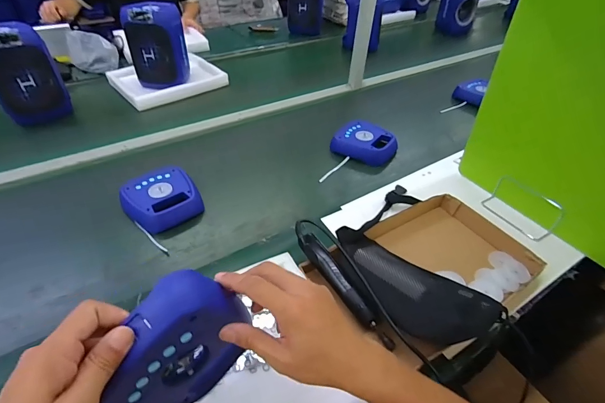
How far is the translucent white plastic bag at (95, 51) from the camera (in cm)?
125.7
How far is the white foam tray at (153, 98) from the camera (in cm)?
122.1
